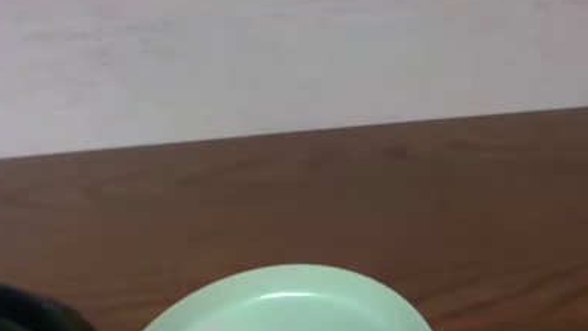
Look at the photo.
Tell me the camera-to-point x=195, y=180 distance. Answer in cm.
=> 54 cm.
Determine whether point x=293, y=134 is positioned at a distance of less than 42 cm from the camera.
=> No.
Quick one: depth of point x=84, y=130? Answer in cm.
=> 61 cm.
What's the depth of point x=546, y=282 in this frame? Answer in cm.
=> 34 cm.
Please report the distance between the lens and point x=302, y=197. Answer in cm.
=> 48 cm.
